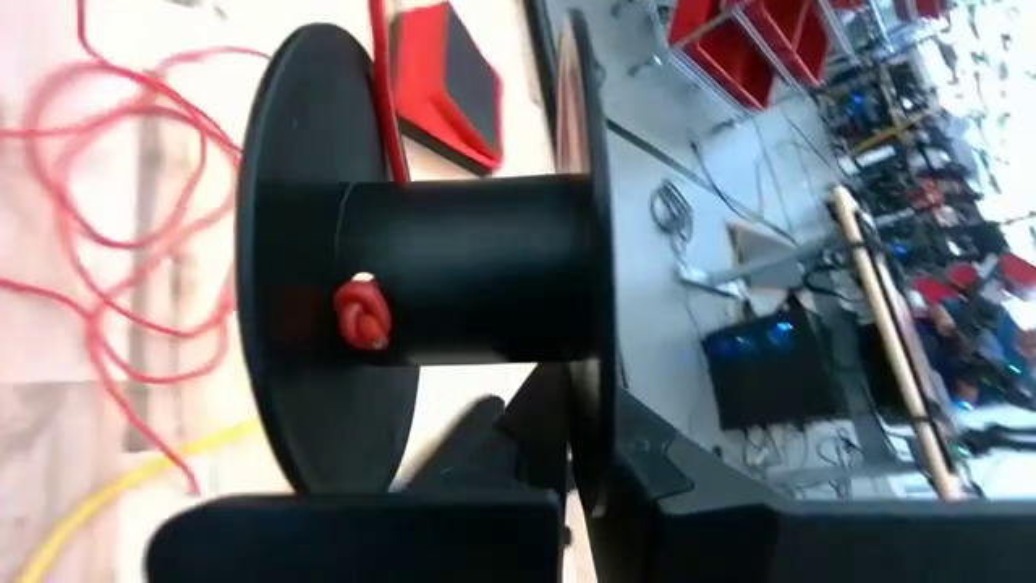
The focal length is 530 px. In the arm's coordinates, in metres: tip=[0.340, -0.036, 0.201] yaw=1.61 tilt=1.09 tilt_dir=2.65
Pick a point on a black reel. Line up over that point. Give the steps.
Black reel: at (462, 268)
Going straight down, the gripper lands at: (234, 493)
Error right in the image: about -0.033 m (measured in the arm's xy plane; from this camera angle, the point appears right of the landing spot)
Error up in the image: about 0.011 m
Image right, in the arm's axes = (cos(yaw), sin(yaw)) = (cos(1.61), sin(1.61)) = (-0.039, 0.999)
Image up, in the arm's axes = (-sin(yaw), cos(yaw)) = (-0.999, -0.039)
Move = error right * image right + error up * image up = -0.033 * (-0.039, 0.999) + 0.011 * (-0.999, -0.039) = (-0.010, -0.033) m
Goal = tip + move = (0.340, -0.036) + (-0.010, -0.033) = (0.330, -0.069) m
Length of the move = sqrt((-0.010)^2 + (-0.033)^2) = 0.034 m
Already lined up (within 0.02 m)? 0.034 >= 0.02, so no
